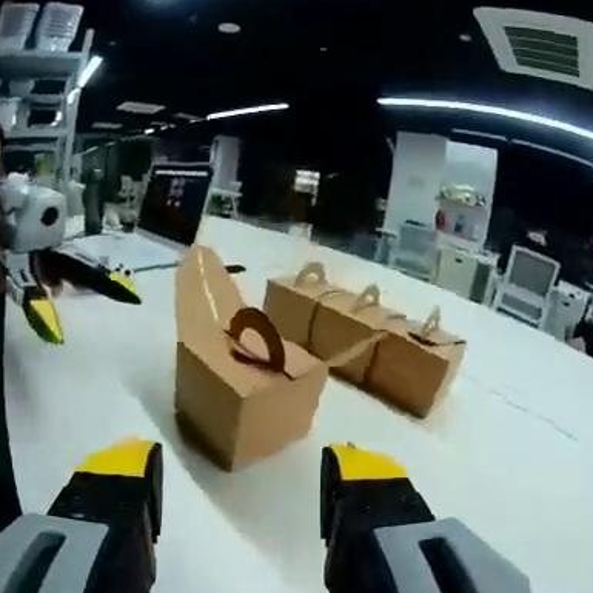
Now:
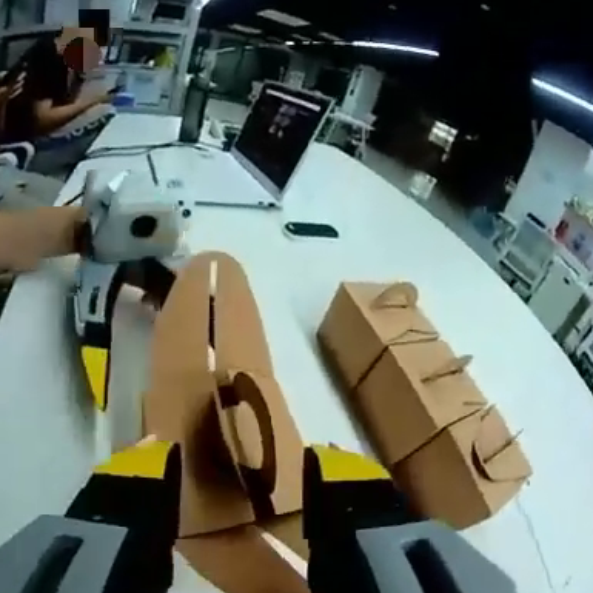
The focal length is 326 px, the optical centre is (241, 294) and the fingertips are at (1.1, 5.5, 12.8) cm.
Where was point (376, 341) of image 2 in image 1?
[308, 301]
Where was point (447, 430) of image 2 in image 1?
[385, 330]
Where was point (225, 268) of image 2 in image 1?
[206, 253]
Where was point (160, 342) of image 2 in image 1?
[179, 302]
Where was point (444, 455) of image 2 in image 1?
[393, 350]
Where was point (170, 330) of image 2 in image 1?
[183, 293]
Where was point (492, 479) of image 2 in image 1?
[436, 344]
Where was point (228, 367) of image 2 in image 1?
[225, 315]
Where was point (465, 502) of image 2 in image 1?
[426, 366]
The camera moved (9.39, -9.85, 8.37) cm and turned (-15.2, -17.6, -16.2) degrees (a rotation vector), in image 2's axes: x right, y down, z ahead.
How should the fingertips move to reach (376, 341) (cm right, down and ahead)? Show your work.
Same point in image 1: (308, 301)
Lens distortion: small
Corrected for the turn = (308, 301) rotated by (15.2, 17.6, 16.2) degrees = (433, 246)
Disparity in y = 246 - 341 = -95 px
Pixels from centre = 246 - 294 = -48 px
Depth = (focal length * move down - pixels from centre * move ahead) / disparity = (326 * (-9.85) - (-48) * 8.37) / (-95) = (-3211.1 - (-401.76)) / (-95) = -2809.34 / (-95) = 29.6 cm
Right of the camera ~ 13.2 cm
Down from the camera ~ 4.5 cm
Offset = (right, down, depth) - fingertips = (13.2, 4.5, 29.6) - (1.1, 5.5, 12.8) = (12.1, -1.0, 16.8) cm
Between the fingers? no
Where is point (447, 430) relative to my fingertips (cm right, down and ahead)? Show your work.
Same point in image 1: (385, 330)
Lens distortion: too large to triangulate
Estimated depth ~ 21.5 cm
Right of the camera ~ 17.2 cm
Down from the camera ~ 11.4 cm
Offset = (right, down, depth) - fingertips = (17.2, 11.4, 21.5) - (1.1, 5.5, 12.8) = (16.1, 5.9, 8.7) cm
Between the fingers? no
